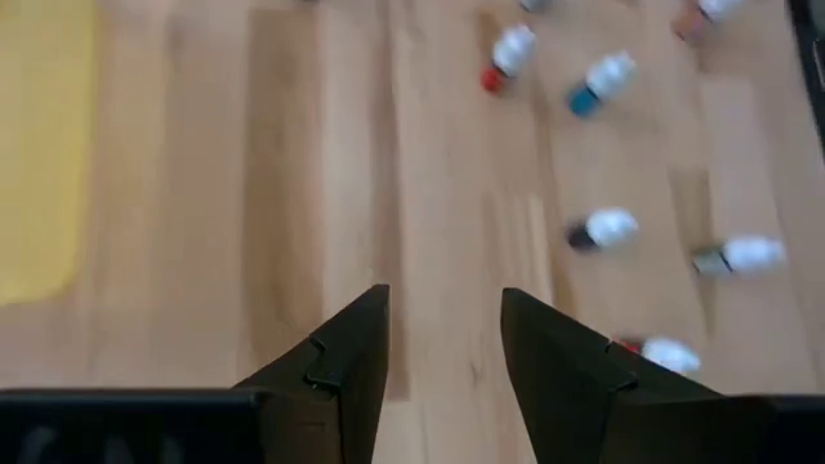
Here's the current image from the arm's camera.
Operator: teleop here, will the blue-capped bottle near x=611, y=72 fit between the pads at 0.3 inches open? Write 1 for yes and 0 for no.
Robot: 0
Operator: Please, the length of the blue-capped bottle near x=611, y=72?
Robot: 1.8 inches
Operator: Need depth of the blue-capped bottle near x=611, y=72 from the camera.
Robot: 9.3 inches
